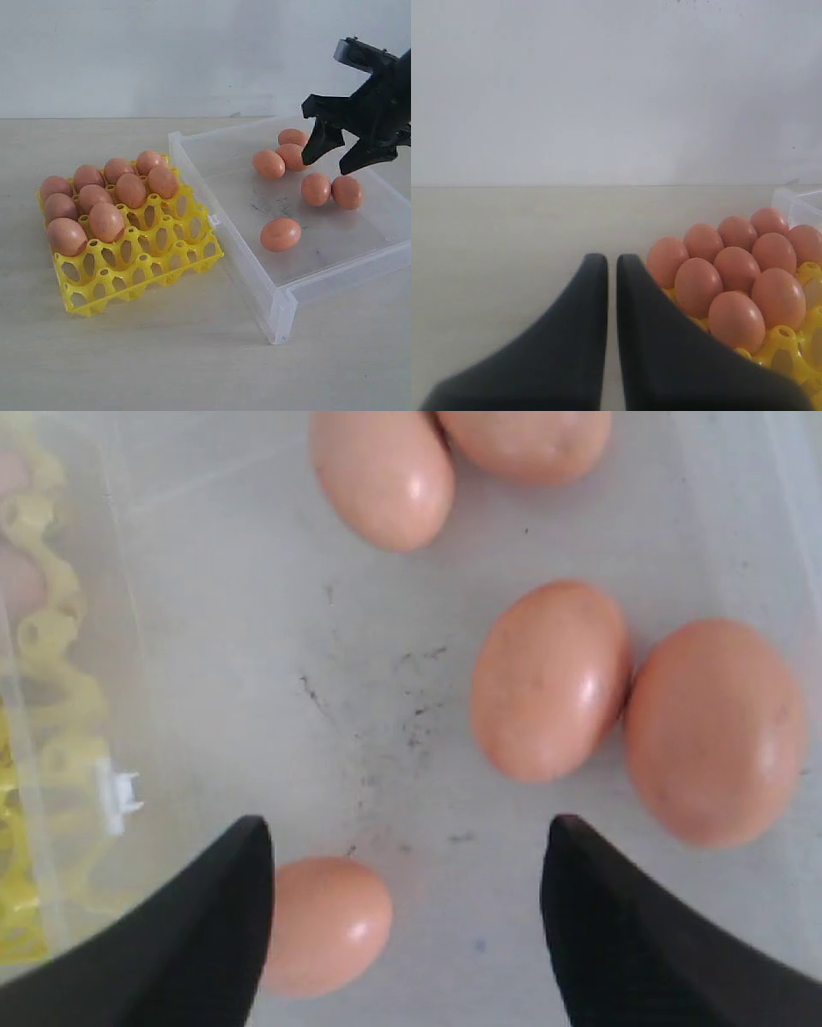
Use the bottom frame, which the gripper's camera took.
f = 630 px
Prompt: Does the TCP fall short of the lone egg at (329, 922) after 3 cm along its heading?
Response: Yes

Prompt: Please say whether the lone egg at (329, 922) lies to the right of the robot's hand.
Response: No

